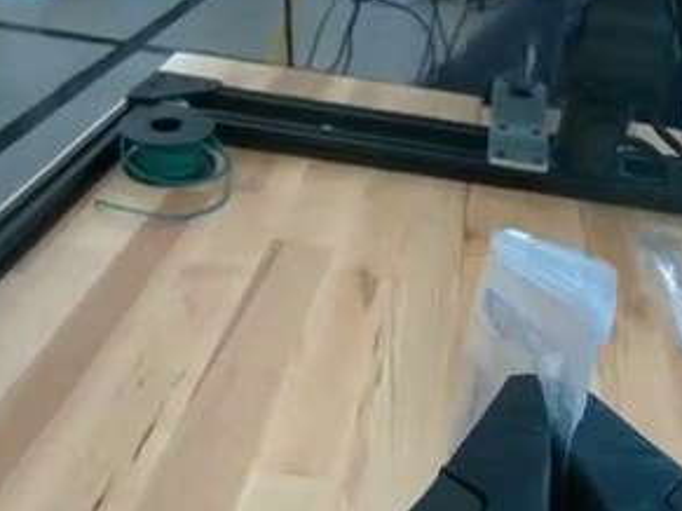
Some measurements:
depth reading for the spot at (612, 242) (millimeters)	554
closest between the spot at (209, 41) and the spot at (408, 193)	spot at (408, 193)
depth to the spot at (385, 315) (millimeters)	474
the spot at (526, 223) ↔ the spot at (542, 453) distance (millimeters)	512
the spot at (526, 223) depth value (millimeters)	571
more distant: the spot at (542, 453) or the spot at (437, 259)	spot at (437, 259)
